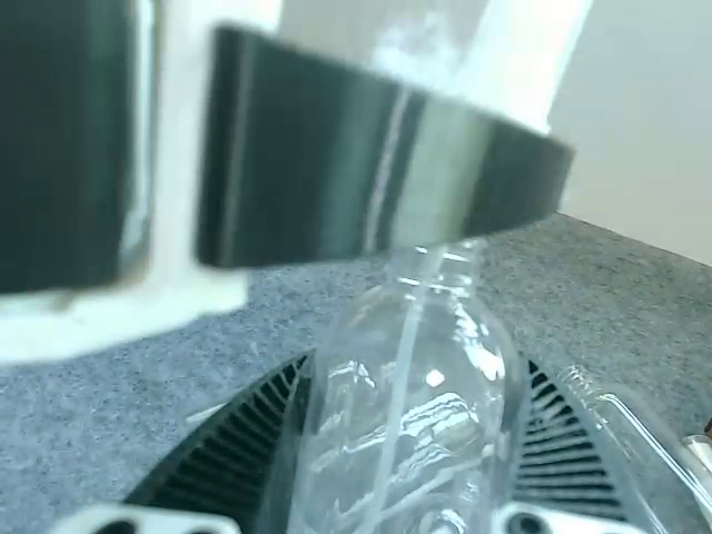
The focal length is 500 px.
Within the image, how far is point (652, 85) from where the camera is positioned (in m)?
0.391

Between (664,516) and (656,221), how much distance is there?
27.0 cm

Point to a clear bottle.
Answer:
(406, 413)

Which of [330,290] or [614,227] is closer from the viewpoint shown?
[330,290]

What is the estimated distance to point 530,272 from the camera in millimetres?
384

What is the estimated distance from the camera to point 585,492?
0.078 meters

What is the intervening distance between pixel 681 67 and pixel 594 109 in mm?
68

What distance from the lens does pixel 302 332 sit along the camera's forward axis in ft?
1.017

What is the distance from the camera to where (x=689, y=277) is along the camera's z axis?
39.3 cm

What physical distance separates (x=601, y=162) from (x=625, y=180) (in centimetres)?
2.5

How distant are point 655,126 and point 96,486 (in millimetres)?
443

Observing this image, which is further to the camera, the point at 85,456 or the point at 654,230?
the point at 654,230

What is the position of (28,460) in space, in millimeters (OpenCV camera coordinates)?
(-155, 88, 228)

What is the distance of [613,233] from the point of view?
0.445 m

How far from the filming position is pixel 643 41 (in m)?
0.386

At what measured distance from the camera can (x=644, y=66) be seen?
0.390 metres

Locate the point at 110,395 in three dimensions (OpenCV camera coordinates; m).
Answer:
(-0.134, 0.066, 0.262)

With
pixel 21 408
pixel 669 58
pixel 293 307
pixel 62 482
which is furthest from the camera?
pixel 669 58
